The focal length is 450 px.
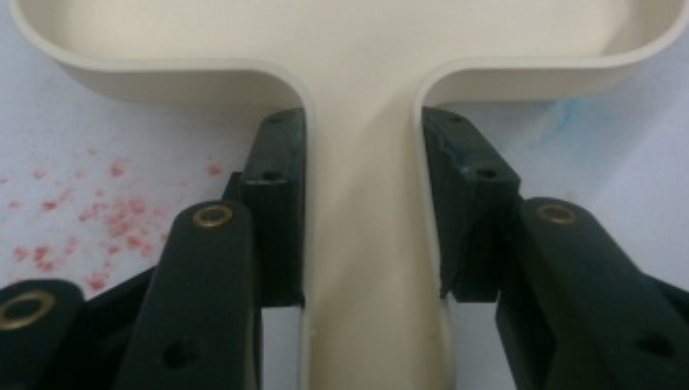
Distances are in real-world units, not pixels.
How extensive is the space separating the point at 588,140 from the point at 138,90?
13.3 cm

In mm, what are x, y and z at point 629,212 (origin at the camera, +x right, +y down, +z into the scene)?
(89, 5, 141)

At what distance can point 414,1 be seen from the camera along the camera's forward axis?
0.133 metres

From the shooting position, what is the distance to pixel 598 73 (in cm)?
10.0

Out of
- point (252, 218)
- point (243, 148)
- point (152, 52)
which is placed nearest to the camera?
point (252, 218)

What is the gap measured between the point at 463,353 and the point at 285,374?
0.054m

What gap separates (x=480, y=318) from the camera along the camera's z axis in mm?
135

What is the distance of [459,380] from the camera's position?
135 millimetres

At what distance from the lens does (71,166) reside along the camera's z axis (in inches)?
5.86

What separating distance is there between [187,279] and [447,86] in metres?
0.073

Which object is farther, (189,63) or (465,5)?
(465,5)

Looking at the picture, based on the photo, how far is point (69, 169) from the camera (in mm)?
149

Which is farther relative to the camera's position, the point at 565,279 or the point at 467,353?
the point at 467,353

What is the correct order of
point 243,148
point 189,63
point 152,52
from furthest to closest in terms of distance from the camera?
1. point 243,148
2. point 152,52
3. point 189,63

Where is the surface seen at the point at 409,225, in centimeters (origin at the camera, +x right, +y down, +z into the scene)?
(1.4, 0.6, 9.8)

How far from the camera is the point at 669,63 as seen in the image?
0.483 ft

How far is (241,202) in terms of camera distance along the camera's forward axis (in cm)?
6.4

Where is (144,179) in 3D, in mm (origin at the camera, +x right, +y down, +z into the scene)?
(-66, -5, 147)

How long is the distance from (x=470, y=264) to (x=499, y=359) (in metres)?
0.078

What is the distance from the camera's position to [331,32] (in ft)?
0.425

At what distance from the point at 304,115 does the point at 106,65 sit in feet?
0.138

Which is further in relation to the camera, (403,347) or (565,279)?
(403,347)
